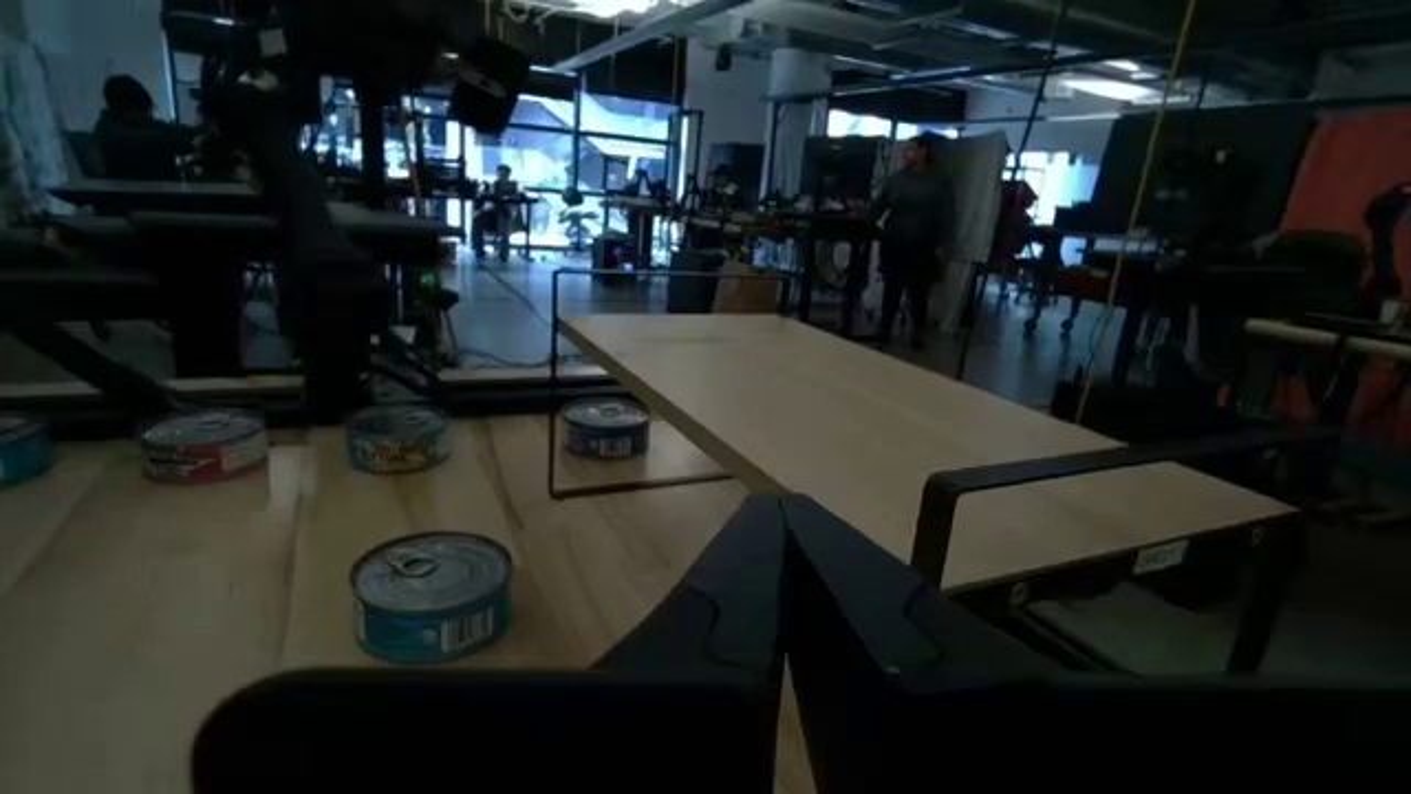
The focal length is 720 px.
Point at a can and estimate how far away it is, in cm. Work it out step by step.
Position in the image: (433, 576)
Endpoints: (356, 597), (508, 597)
Size in the image = 508 − 356 = 152 px
Actual size ≈ 7.6 cm
Distance = focal length × actual size ÷ size in the image = 720 × 7.6 ÷ 152 = 36.0 cm
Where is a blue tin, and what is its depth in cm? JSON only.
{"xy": [400, 433], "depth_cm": 59.4}
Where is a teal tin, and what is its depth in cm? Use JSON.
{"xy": [27, 448], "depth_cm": 52.9}
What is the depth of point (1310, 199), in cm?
263.9
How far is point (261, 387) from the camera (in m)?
0.700
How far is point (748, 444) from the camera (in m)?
0.294
